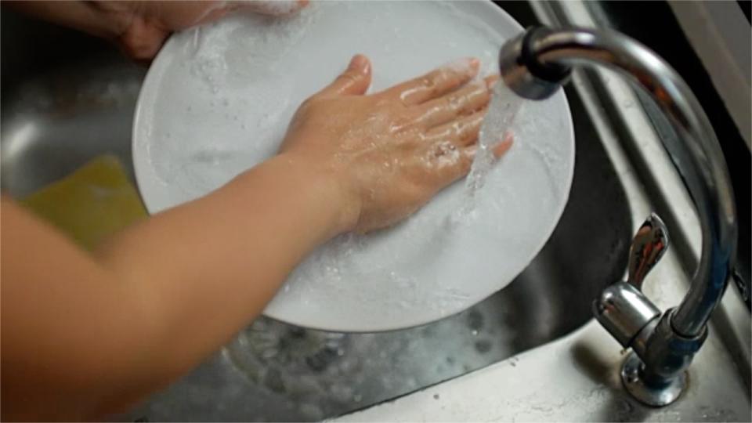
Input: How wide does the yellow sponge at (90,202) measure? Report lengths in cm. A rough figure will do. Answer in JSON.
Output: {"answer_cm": 7}
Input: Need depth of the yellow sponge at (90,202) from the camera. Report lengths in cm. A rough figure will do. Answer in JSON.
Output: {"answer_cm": 113}
